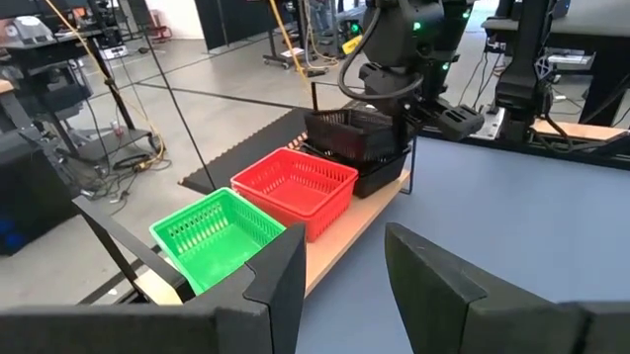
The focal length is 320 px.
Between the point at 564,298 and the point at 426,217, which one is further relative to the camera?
the point at 426,217

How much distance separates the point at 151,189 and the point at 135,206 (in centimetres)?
17.8

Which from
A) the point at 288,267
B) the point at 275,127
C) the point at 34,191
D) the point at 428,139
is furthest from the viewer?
the point at 275,127

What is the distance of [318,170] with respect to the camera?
48.2 cm

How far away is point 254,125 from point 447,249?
2.634m

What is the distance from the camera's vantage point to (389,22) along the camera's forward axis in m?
0.307

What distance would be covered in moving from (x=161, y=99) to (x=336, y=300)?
13.187 ft

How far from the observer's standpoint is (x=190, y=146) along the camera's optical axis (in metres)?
2.723

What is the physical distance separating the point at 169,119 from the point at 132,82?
4.221 feet

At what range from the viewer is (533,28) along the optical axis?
1.691ft

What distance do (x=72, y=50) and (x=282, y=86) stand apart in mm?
1988

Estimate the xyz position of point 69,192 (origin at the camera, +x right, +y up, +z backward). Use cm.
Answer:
(-154.9, -9.7, -201.6)

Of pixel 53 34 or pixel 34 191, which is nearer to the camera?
pixel 34 191

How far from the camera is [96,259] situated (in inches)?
67.04

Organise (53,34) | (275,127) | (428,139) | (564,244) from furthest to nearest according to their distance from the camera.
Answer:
(275,127) > (53,34) > (428,139) > (564,244)

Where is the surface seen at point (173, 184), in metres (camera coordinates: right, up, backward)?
(-0.993, -0.053, -2.251)

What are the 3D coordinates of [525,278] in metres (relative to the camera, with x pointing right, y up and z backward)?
(0.269, -0.129, -0.401)

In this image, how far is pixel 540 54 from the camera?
1.786ft

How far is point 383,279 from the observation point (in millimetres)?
426

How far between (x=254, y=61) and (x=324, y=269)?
4.841 meters

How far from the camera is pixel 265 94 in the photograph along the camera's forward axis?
3.547 m

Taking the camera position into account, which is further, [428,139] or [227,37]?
[227,37]

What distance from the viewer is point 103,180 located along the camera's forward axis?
233.1cm
